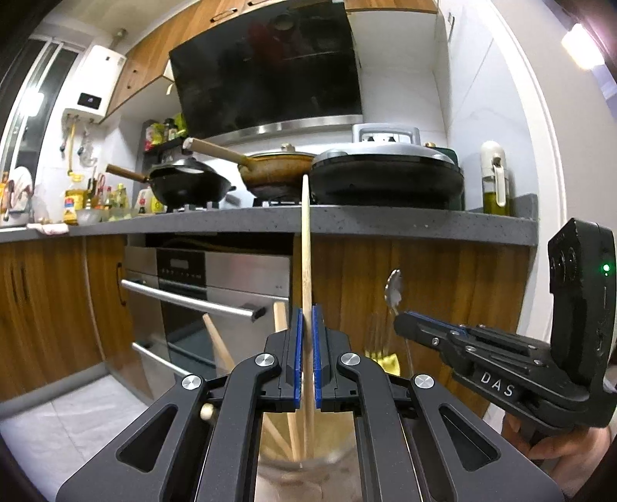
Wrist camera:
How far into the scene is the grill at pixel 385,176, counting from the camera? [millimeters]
309 mm
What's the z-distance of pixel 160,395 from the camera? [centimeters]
62.6 cm
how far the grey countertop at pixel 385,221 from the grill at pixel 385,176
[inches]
2.6 in
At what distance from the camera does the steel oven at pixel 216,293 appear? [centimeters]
47.4 cm
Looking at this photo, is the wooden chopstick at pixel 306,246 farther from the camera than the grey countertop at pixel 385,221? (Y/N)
N
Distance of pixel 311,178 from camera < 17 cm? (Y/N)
N
